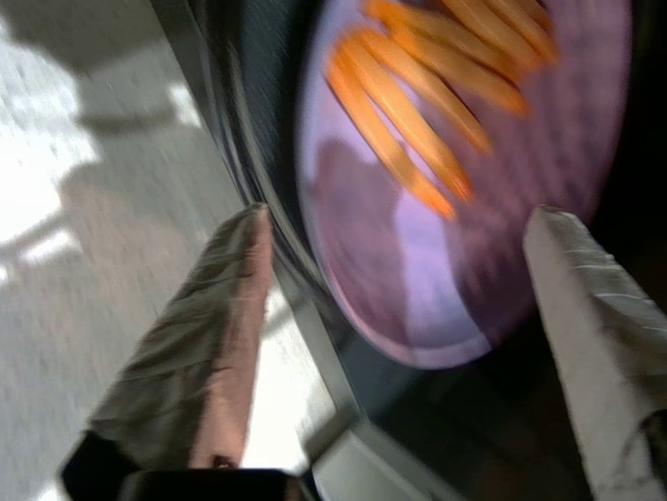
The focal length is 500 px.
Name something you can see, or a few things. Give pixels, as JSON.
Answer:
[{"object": "plate", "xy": [522, 201]}]

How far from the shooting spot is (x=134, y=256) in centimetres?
22.2

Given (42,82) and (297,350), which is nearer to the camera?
(42,82)

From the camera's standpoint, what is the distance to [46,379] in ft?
0.704

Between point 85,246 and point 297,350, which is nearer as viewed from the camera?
point 85,246

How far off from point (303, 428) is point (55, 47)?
0.241m

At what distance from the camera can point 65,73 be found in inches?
7.26

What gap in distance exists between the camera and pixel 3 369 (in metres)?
0.202

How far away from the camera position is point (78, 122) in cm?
19.2

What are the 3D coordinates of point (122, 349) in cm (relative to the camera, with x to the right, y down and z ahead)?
(-9.7, 4.6, 23.2)

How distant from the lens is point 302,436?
1.033ft

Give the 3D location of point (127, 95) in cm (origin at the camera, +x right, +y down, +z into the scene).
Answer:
(-8.1, -6.1, 19.9)

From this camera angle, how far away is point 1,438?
21.0 cm

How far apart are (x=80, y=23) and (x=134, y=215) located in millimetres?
76

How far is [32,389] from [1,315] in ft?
0.121

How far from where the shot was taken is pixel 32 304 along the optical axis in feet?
0.663

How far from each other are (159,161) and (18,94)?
54mm
